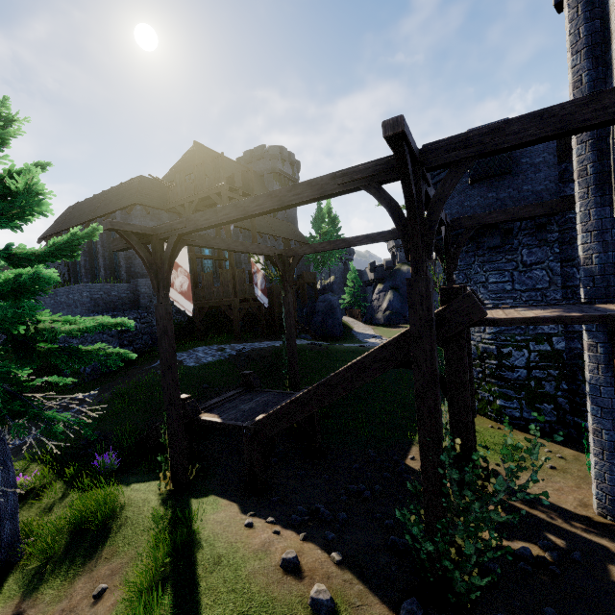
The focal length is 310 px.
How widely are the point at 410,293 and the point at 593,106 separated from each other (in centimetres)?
296

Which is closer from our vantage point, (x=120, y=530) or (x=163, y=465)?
(x=120, y=530)

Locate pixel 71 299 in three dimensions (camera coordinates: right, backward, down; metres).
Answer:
(-15.32, -19.97, -0.53)

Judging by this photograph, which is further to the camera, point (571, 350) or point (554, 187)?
point (571, 350)

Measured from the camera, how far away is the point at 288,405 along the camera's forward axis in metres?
7.41

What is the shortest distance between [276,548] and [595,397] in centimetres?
760

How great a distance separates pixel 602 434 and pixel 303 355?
52.8 feet

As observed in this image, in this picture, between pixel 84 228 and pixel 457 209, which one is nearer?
pixel 457 209

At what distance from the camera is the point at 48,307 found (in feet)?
71.5

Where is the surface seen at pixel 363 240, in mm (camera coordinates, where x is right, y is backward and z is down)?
(1994, -10906, -2369)

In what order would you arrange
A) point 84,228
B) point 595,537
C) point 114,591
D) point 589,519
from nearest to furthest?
point 114,591 < point 595,537 < point 589,519 < point 84,228

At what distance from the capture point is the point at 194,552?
5.50m

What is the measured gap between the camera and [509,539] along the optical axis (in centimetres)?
652

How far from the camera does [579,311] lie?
5.50m

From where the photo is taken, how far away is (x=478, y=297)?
7.96 meters

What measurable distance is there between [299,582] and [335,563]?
0.70 m

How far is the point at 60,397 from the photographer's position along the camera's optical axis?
752cm

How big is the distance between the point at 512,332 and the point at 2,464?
15621mm

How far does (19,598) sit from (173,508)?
9.00ft

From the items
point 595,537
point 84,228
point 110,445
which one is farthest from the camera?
point 84,228

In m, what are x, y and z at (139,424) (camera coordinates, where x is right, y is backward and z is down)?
(-6.28, -11.52, 4.38)

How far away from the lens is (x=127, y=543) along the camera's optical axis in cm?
608

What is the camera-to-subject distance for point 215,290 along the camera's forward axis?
2269cm
